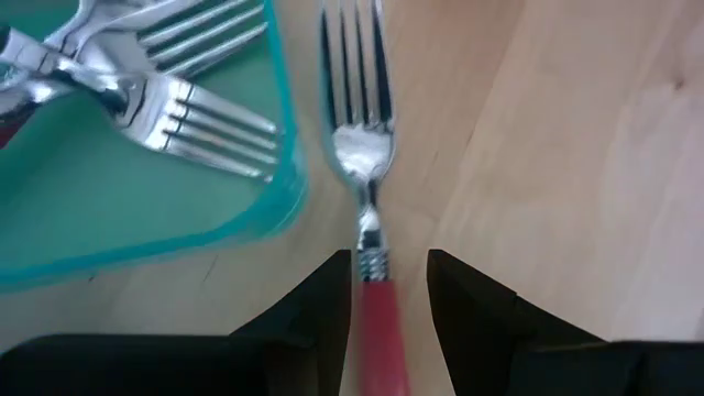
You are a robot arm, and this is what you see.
- After going 6 centimeters forward, am I still short of the pink-handled utensil at 360,139? Write 1 for yes and 0 for no.
- 0
- Is the teal tray at 108,202 positioned less than 6 centimeters from the arm's fingertips? Write 1 for yes and 0 for no.
- 0
- Measure the sideways offset of the pink-handled utensil at 360,139 from the jaws.
- 0.8 centimeters to the left
